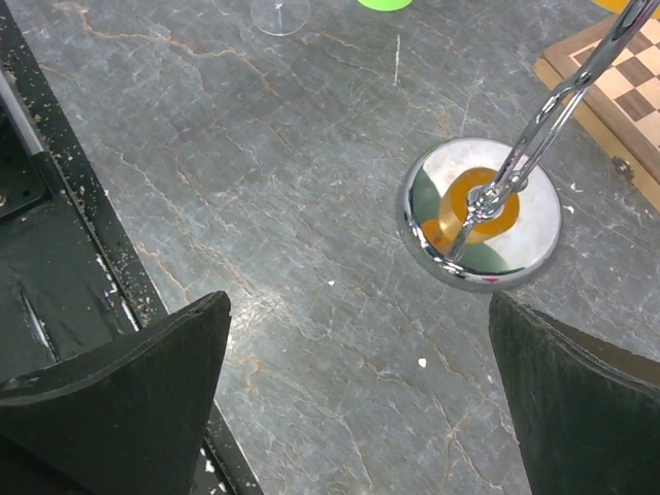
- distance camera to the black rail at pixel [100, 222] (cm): 39.6
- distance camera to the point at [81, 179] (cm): 41.1
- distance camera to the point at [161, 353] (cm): 10.2
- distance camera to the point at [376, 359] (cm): 35.1
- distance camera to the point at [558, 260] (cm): 38.0
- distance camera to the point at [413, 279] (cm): 37.5
